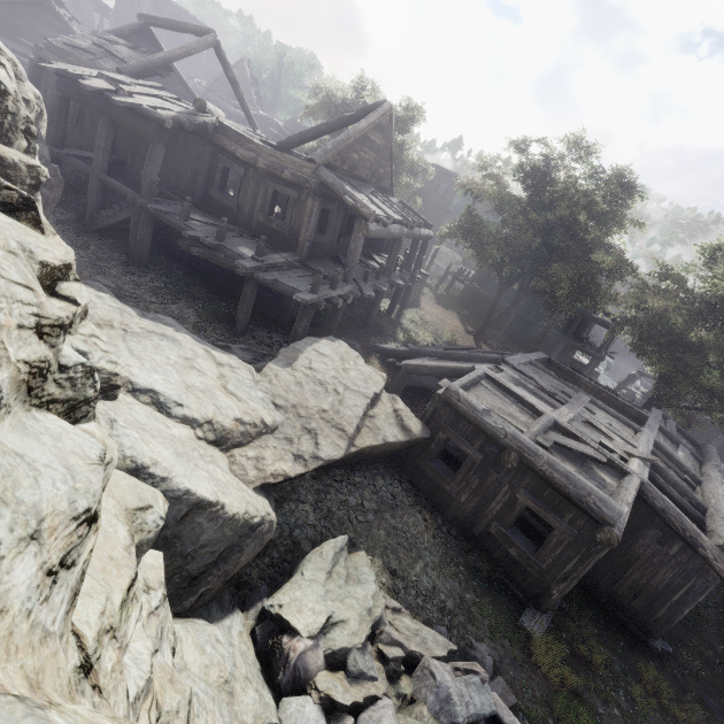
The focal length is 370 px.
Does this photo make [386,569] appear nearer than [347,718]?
No

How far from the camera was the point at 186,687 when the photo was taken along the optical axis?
10.4ft

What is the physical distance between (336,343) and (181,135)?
10.3 meters

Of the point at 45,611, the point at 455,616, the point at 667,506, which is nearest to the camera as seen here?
the point at 45,611

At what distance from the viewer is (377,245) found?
20.9 m

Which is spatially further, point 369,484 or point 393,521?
point 369,484

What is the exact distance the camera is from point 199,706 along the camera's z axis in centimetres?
335

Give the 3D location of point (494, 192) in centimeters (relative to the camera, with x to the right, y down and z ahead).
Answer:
(697, -890, 1934)

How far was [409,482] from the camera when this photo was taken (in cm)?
1024

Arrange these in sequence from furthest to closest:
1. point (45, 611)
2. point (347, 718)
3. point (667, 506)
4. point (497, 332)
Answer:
1. point (497, 332)
2. point (667, 506)
3. point (347, 718)
4. point (45, 611)

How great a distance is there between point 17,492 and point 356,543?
6973 millimetres

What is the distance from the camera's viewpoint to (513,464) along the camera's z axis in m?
8.47

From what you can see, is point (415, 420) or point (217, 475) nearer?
point (217, 475)

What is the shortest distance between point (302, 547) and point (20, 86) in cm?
1202

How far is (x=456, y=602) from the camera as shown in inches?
303

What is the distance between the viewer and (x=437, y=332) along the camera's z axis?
23.5 meters

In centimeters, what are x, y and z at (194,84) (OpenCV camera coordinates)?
(-1612, -2677, 3550)

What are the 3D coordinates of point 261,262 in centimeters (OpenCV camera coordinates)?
(-316, -312, 1155)

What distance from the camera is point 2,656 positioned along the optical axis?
4.44ft

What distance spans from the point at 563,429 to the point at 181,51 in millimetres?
20845

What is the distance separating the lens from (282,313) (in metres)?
14.1

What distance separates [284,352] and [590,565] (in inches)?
330

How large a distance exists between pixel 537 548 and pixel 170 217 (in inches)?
562
